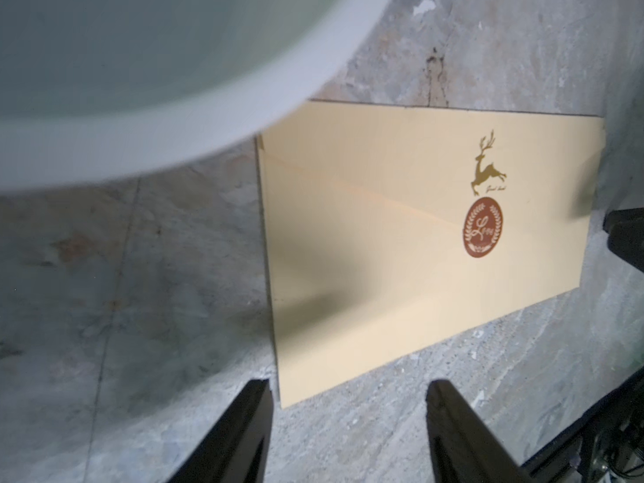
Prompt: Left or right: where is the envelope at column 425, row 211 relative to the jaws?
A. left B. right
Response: B.

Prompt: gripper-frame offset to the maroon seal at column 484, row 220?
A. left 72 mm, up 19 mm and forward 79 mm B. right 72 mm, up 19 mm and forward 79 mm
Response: B.

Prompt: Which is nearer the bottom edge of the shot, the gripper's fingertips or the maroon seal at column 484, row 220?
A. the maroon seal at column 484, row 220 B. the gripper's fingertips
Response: B.

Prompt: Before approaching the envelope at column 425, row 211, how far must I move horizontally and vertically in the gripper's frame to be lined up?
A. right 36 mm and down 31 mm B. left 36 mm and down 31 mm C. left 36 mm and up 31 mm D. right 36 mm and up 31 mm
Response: D.

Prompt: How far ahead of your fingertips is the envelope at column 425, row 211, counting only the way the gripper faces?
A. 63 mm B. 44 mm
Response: A.

